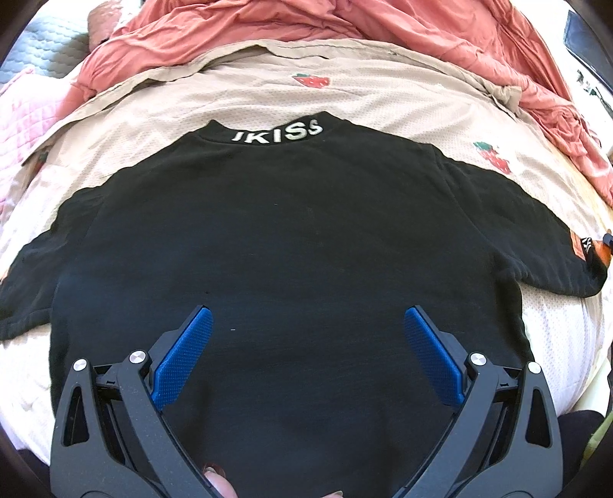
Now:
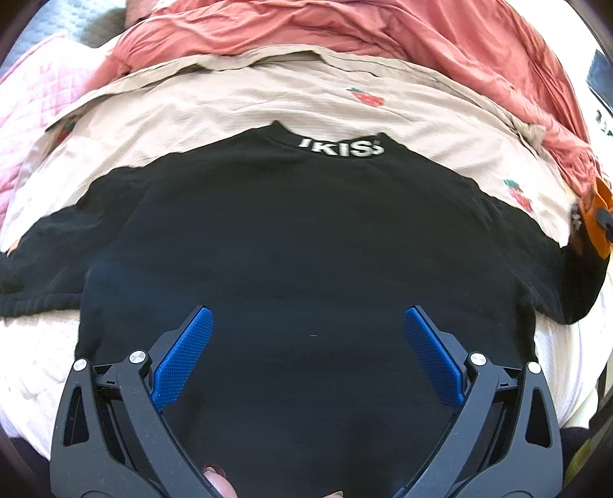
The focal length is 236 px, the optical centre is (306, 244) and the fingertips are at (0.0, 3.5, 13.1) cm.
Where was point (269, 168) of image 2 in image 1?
[201, 167]
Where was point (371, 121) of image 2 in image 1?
[316, 103]
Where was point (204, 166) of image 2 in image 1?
[147, 175]
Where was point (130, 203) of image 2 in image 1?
[88, 220]
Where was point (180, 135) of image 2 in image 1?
[132, 150]
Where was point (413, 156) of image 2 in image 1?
[357, 130]
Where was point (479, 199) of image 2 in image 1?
[441, 165]
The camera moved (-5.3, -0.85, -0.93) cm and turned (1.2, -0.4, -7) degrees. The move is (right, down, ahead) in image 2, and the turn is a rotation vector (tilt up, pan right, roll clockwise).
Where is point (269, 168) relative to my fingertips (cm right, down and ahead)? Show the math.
In image 1: (201, 167)
Lens distortion: too large to triangulate
Depth by eye ≈ 20.8 cm
Right of the camera ≈ -3.4 cm
Down from the camera ≈ -7.0 cm
Offset = (right, down, depth) - fingertips = (-3.4, -7.0, 20.8) - (0.0, 3.5, 13.1) = (-3.4, -10.5, 7.7) cm
Between the fingers? no
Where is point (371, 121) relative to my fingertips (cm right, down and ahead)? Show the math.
In image 1: (316, 103)
Lens distortion: too large to triangulate
Depth by eye ≈ 27.9 cm
Right of the camera ≈ 8.9 cm
Down from the camera ≈ -16.6 cm
Offset = (right, down, depth) - fingertips = (8.9, -16.6, 27.9) - (0.0, 3.5, 13.1) = (8.9, -20.1, 14.8) cm
Between the fingers? no
